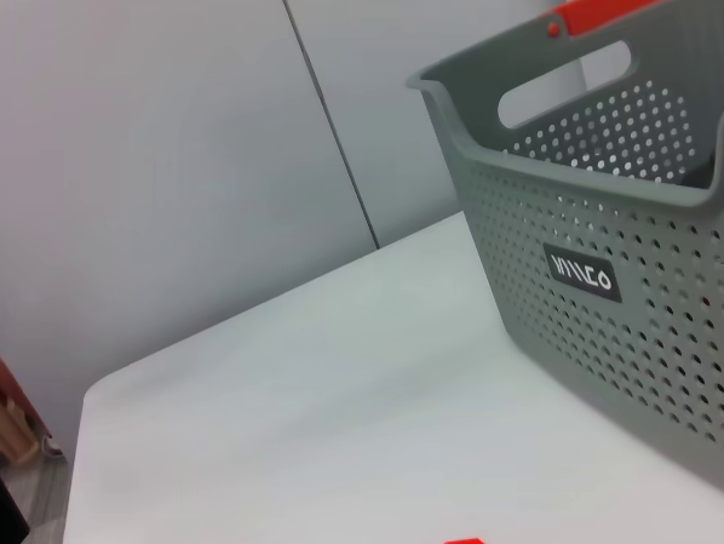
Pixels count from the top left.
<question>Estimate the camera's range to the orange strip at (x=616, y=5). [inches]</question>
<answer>approx. 19.9 in</answer>
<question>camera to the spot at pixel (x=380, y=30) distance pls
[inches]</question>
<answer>approx. 29.3 in</answer>
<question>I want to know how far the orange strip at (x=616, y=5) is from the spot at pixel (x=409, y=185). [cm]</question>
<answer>approx. 33.2 cm</answer>
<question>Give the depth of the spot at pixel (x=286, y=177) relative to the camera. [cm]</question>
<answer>approx. 76.7 cm</answer>
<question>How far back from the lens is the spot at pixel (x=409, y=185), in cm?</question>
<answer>approx. 80.2 cm</answer>
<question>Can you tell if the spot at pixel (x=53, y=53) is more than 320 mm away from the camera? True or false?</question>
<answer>true</answer>
